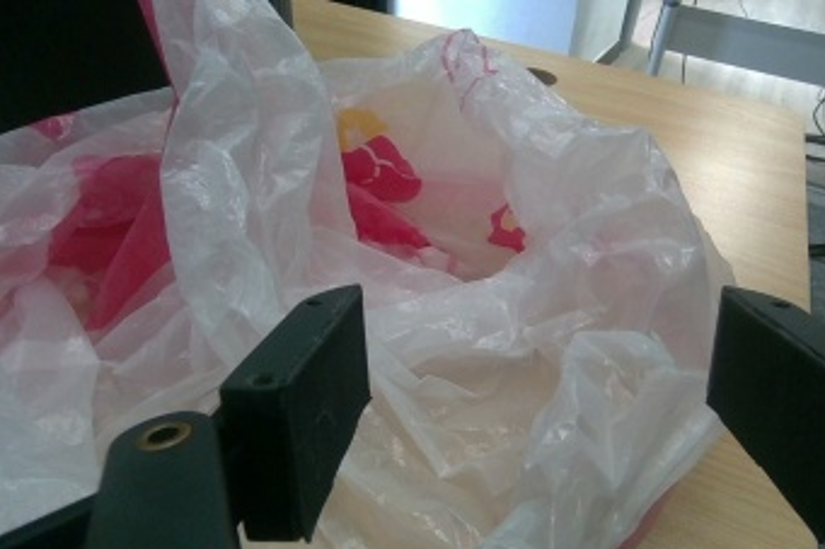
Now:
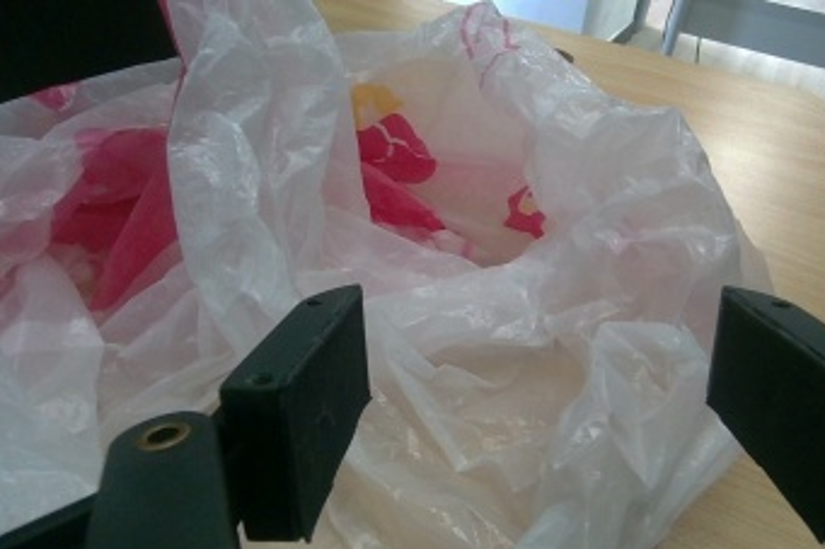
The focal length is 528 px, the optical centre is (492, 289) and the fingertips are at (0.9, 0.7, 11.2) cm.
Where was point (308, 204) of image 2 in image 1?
[295, 224]
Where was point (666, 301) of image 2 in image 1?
[637, 310]
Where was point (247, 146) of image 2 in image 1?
[235, 171]
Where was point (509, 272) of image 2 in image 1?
[490, 285]
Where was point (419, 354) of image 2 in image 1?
[404, 366]
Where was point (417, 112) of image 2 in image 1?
[401, 134]
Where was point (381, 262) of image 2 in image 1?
[367, 278]
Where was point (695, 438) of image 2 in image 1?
[663, 440]
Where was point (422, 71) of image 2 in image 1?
[405, 95]
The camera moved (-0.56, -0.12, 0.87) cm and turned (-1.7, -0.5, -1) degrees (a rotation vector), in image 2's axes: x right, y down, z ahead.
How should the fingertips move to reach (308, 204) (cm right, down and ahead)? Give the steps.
Same point in image 1: (295, 224)
Lens distortion: small
Corrected for the turn = (295, 224) rotated by (1.7, 0.5, 1) degrees = (301, 205)
Parallax in x = 301 - 308 = -7 px, too small to triangulate
Depth ~ 17.0 cm
Right of the camera = (x - centre x) * depth / focal length = (308 - 492) * 17.0 / 528 = -5.9 cm
Down from the camera = (y - centre y) * depth / focal length = (204 - 289) * 17.0 / 528 = -2.7 cm
Offset = (right, down, depth) - fingertips = (-5.9, -2.7, 17.0) - (0.9, 0.7, 11.2) = (-6.8, -3.4, 5.8) cm
Between the fingers? no
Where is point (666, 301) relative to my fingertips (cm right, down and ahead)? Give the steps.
Same point in image 1: (637, 310)
Lens distortion: small
Corrected for the turn = (637, 310) rotated by (1.7, 0.5, 1) degrees = (642, 297)
Parallax in x = 642 - 666 = -24 px
Pixels from centre = 642 - 492 = 150 px
Depth = (focal length * move right - pixels from centre * move ahead) / parallax = (528 * (-0.56) - 150 * 0.87) / (-24) = (-295.68 - 130.5) / (-24) = -426.18 / (-24) = 17.8 cm
Right of the camera = (x - centre x) * depth / focal length = (666 - 492) * 17.8 / 528 = 5.9 cm
Down from the camera = (y - centre y) * depth / focal length = (301 - 289) * 17.8 / 528 = 0.4 cm
Offset = (right, down, depth) - fingertips = (5.9, 0.4, 17.8) - (0.9, 0.7, 11.2) = (5.0, -0.3, 6.6) cm
Between the fingers? no
